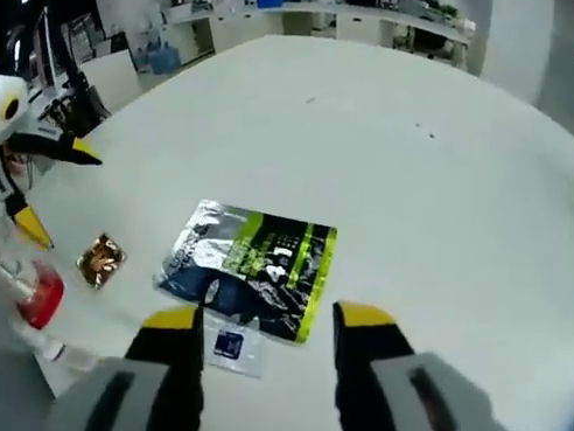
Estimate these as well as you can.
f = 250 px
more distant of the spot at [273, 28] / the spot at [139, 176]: the spot at [273, 28]
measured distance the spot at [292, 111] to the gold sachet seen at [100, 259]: 369 mm
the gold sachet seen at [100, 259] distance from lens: 230 mm
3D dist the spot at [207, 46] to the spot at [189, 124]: 3487 mm
